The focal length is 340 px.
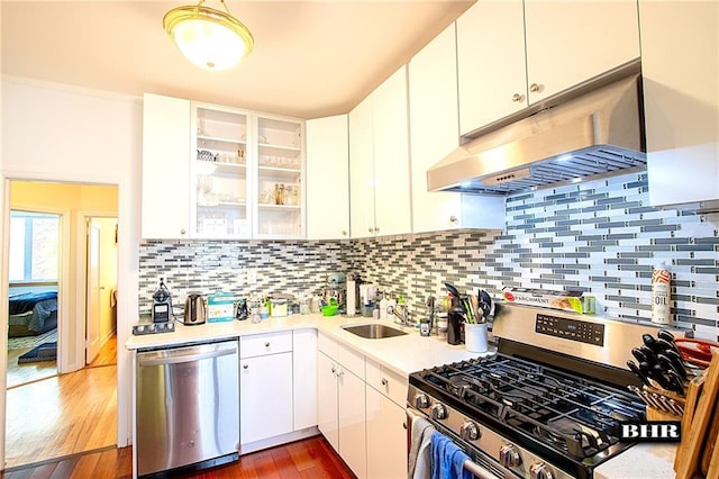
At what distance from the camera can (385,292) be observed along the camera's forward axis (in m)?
2.78

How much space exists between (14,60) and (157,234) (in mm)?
1310

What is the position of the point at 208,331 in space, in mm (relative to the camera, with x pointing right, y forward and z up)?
(-1030, 2318, -624)

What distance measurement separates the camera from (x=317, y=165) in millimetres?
2754

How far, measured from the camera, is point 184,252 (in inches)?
106

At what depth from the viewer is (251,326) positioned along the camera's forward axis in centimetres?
244

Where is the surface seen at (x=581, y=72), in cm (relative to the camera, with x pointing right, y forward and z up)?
(72, 111, 54)

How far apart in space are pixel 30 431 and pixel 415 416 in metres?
3.16

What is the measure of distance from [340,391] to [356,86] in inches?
81.0

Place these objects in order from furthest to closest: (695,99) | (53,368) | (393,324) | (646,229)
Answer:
(53,368) > (393,324) > (646,229) > (695,99)

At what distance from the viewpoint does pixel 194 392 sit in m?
2.14

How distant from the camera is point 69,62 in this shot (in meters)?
2.10

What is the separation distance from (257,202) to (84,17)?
1.42 metres

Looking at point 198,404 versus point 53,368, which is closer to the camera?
point 198,404

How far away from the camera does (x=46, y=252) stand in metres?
5.95

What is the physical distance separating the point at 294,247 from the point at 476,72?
6.91 feet

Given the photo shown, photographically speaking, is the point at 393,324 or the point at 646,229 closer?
the point at 646,229

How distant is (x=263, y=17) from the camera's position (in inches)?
66.4

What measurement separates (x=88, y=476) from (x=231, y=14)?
2.86 m

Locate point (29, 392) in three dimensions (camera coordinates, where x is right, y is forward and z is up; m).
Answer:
(-3.29, 3.39, -1.53)

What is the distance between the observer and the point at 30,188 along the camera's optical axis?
3.77m

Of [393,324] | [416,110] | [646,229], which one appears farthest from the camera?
[393,324]

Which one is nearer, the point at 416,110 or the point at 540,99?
the point at 540,99
